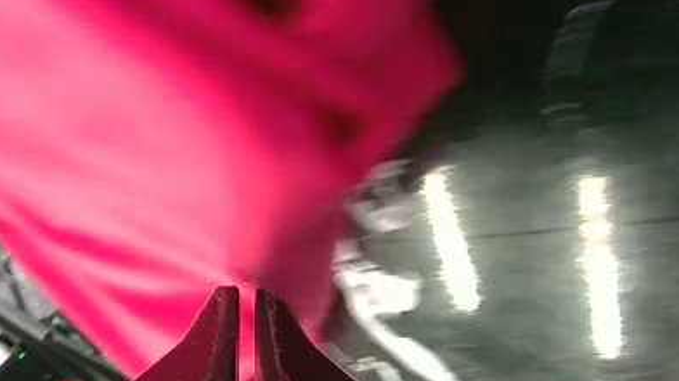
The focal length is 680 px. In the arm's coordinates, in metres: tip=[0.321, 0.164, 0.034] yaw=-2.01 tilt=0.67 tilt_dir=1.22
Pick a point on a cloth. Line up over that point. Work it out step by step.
Cloth: at (148, 42)
Spot straight below the gripper: (320, 217)
Offset right in the picture ≈ -0.014 m
Offset up in the picture ≈ 0.067 m
Picture right, in the arm's axes = (cos(yaw), sin(yaw)) = (cos(-2.01), sin(-2.01)) = (-0.425, -0.905)
Picture up, in the arm's axes = (-sin(yaw), cos(yaw)) = (0.905, -0.425)
Move = offset right × picture right + offset up × picture up = -0.014 × (-0.425, -0.905) + 0.067 × (0.905, -0.425) = (0.067, -0.016) m
New position = tip + move = (0.321, 0.164) + (0.067, -0.016) = (0.388, 0.148) m
Distance to move = √(0.067² + (-0.016)²) = 0.069 m
Lined up to begin with (within 0.02 m)? 0.069 ≥ 0.02, so no
